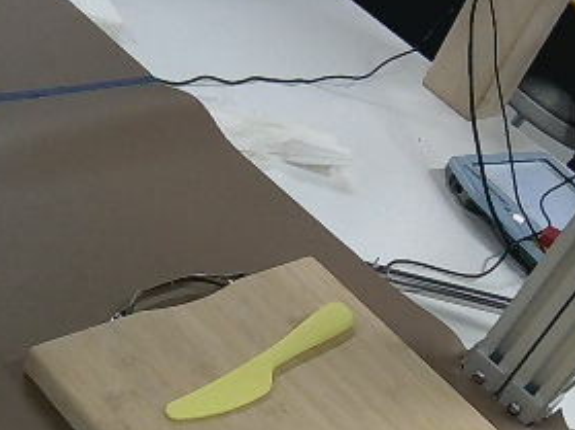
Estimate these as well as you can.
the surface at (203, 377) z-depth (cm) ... 54
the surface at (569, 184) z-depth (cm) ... 120
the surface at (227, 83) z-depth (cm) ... 112
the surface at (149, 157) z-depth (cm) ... 73
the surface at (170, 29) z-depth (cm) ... 116
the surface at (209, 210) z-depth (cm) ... 70
